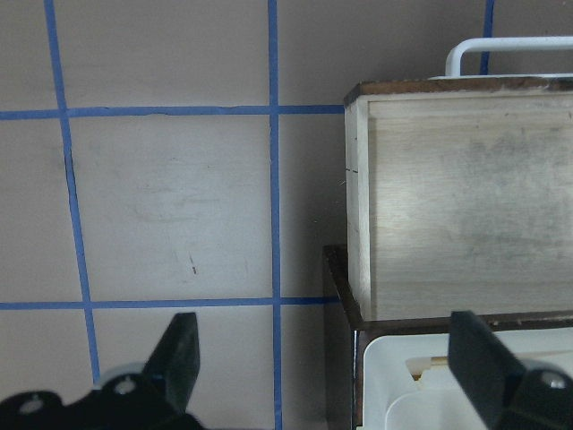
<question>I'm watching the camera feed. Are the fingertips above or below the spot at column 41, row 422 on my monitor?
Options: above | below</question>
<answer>above</answer>
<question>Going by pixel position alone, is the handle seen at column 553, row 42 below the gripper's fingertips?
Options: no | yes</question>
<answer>no</answer>
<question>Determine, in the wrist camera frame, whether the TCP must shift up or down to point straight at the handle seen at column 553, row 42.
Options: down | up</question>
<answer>up</answer>
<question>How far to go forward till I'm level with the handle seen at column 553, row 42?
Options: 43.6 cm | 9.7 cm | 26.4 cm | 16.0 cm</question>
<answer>26.4 cm</answer>
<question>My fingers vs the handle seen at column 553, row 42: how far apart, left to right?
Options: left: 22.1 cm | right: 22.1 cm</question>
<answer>right: 22.1 cm</answer>
